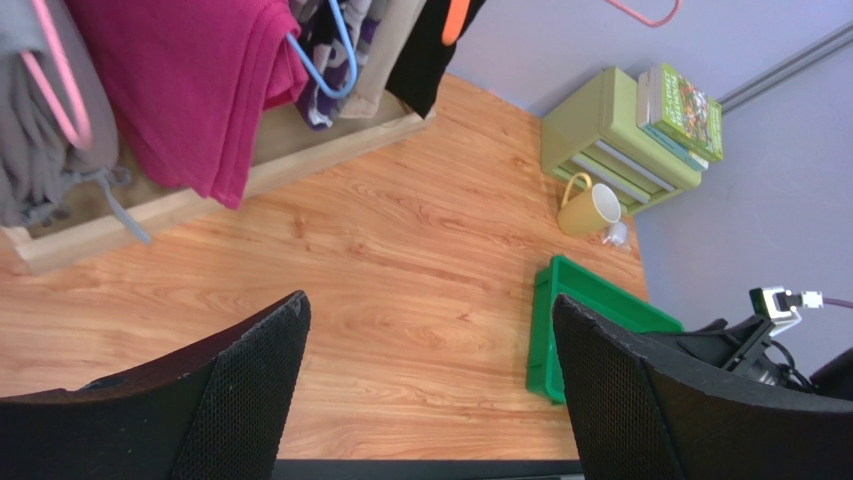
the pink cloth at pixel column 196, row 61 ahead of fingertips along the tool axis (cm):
22
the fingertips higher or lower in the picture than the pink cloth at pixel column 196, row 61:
lower
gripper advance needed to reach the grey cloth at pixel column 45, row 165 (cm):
14
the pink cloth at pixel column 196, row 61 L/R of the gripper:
left
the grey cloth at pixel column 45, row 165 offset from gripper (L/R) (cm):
26 left
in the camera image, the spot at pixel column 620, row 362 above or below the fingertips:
below
